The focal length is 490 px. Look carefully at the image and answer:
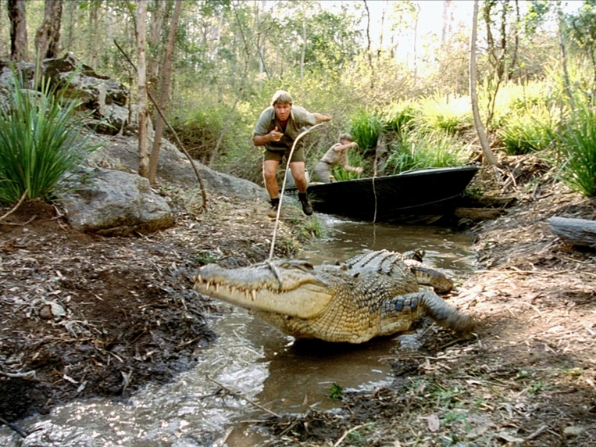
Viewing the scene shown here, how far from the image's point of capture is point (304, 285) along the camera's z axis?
3.21 m

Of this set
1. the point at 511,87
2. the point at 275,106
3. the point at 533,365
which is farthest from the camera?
the point at 511,87

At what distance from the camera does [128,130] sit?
9.02 meters

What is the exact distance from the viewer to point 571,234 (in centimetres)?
479

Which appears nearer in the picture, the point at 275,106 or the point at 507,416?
the point at 507,416

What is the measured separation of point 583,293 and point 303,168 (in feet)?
14.1

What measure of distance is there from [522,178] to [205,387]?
309 inches

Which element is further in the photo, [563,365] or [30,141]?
[30,141]

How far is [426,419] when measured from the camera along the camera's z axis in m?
2.34

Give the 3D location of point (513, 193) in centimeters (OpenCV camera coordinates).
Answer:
(380, -53, 872)

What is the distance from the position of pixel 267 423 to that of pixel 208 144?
12.6 m

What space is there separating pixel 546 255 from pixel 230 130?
10.9 meters

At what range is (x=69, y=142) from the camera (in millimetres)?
4653

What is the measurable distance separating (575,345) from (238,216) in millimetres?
4750

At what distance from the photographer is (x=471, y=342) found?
3239 millimetres

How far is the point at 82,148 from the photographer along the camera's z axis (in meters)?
4.98

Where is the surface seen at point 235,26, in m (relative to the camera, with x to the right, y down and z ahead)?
(-3.80, -11.94, 29.87)

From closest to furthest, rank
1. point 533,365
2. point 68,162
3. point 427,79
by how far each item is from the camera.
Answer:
point 533,365 → point 68,162 → point 427,79

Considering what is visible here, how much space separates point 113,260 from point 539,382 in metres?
3.22

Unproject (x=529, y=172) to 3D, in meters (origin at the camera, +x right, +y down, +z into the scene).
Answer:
(4.19, -0.93, 8.96)

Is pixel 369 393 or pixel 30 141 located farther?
pixel 30 141

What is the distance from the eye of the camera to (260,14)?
30.4 metres

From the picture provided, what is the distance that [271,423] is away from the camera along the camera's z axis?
2518 millimetres
